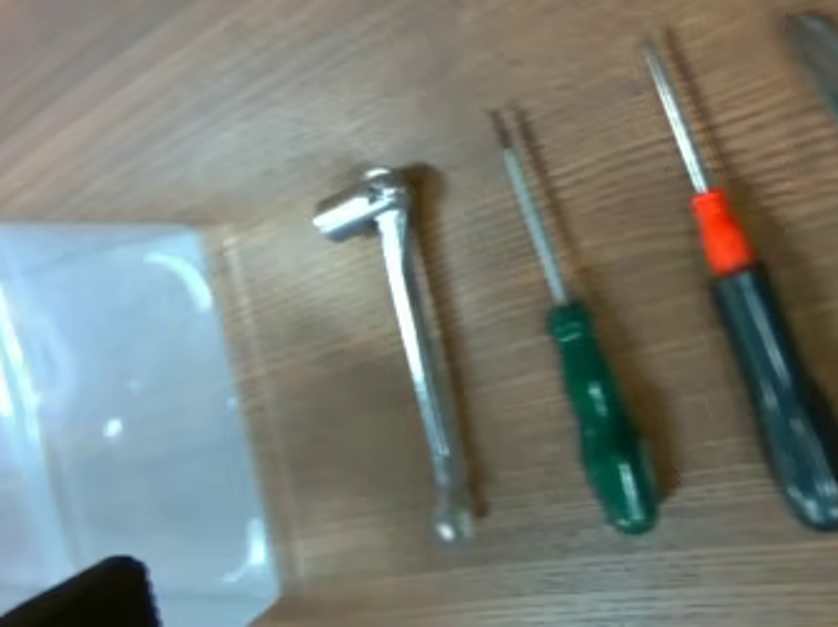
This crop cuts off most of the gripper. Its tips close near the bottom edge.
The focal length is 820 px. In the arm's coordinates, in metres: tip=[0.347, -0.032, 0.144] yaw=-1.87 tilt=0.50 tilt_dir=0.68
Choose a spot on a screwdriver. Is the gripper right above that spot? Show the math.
Screwdriver: at (804, 435)
Spot straight below the gripper: (752, 358)
Error right in the picture ≈ 0.015 m
Error up in the picture ≈ -0.018 m
Picture right, in the arm's axes = (cos(yaw), sin(yaw)) = (cos(-1.87), sin(-1.87)) = (-0.295, -0.956)
Picture up, in the arm's axes = (-sin(yaw), cos(yaw)) = (0.956, -0.295)
Move = error right × picture right + error up × picture up = 0.015 × (-0.295, -0.956) + (-0.018) × (0.956, -0.295) = (-0.022, -0.009) m
New position = tip + move = (0.347, -0.032) + (-0.022, -0.009) = (0.325, -0.041) m
Distance to move = √((-0.022)² + (-0.009)²) = 0.024 m
Lined up (within 0.02 m)? 0.024 ≥ 0.02, so no
